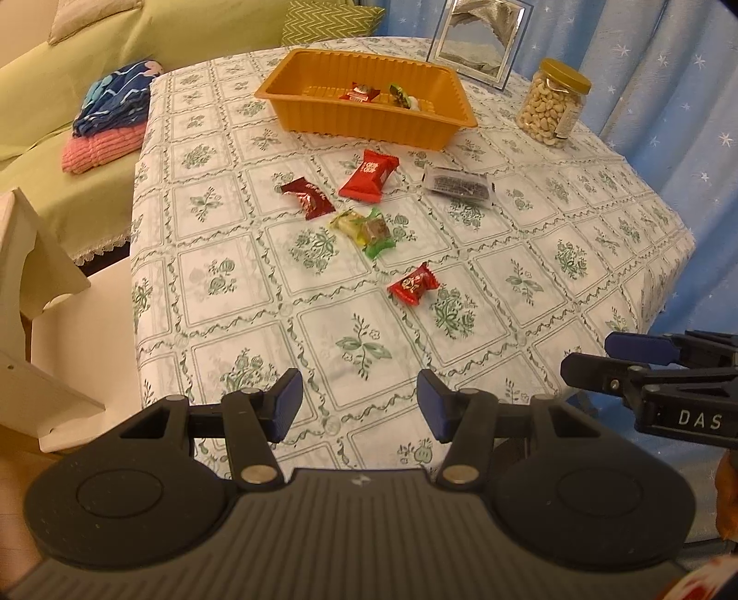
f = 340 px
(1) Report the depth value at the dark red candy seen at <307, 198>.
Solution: 324 mm
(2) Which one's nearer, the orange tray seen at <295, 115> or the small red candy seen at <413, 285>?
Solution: the small red candy
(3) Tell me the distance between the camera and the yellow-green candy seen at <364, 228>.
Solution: 305 mm
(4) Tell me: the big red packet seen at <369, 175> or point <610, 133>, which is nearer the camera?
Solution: the big red packet seen at <369, 175>
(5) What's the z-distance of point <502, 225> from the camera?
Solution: 357 mm
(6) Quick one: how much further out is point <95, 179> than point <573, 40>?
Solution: 266 mm
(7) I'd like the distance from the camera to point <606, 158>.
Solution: 520 mm
